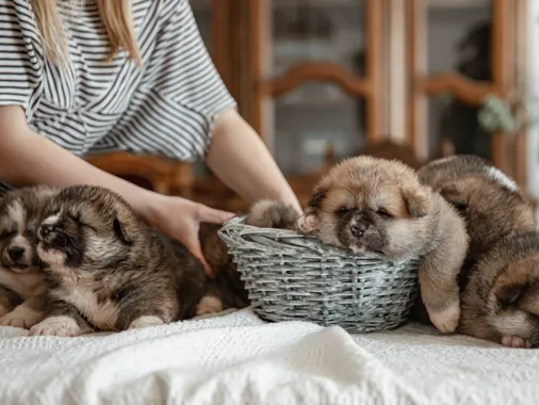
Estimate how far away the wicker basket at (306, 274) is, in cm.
120.4
